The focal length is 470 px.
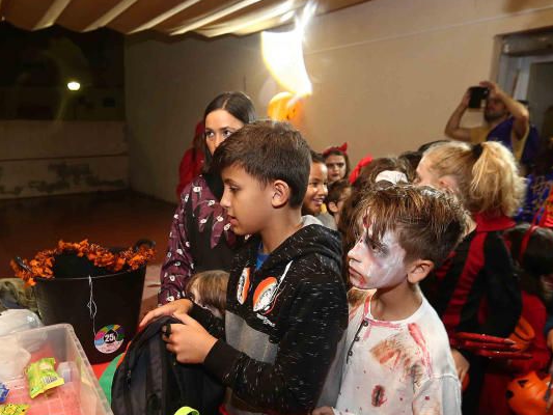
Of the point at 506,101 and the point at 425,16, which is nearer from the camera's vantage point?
the point at 506,101

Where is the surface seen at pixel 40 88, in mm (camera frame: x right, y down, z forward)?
(-5963, -2978, 11255)

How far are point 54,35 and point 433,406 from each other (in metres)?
12.7

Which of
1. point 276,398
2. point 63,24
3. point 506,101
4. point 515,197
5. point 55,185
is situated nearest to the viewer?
point 276,398

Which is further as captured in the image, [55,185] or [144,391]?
[55,185]

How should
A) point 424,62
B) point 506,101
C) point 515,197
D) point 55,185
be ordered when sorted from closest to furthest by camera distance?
point 515,197
point 506,101
point 424,62
point 55,185

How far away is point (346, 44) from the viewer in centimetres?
558

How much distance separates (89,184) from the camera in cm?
1183

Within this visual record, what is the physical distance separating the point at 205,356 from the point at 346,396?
0.50 m

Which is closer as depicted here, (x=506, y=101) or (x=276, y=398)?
(x=276, y=398)

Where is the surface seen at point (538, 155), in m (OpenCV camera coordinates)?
(1.87, -0.36, 3.70)

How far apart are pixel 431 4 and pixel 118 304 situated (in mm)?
4210

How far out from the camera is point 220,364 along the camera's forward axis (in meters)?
1.13

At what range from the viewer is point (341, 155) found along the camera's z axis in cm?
379

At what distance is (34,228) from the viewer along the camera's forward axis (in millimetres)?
7475

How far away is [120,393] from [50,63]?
1234cm

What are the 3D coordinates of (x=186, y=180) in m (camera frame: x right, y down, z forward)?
(-1.00, -0.29, 4.97)

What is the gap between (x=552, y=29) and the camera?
12.7 feet

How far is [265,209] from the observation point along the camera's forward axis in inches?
52.5

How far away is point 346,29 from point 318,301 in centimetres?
500

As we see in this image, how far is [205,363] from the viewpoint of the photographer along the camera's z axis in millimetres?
1136

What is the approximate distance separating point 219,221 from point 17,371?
3.11 feet

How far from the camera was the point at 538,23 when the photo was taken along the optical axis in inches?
153
